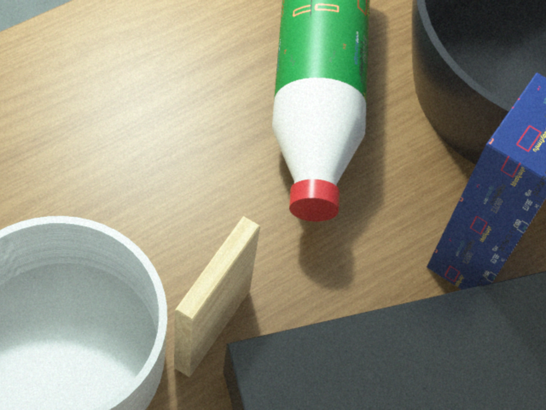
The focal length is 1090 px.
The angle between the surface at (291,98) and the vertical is 47 deg.
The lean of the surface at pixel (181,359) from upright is 0 deg.
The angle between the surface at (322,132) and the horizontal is 24 deg.
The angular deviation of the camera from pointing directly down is 29 deg.
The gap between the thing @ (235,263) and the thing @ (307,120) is 48 mm.
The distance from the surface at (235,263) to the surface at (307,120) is 123 mm.
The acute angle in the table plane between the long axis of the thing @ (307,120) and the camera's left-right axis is 86 deg.
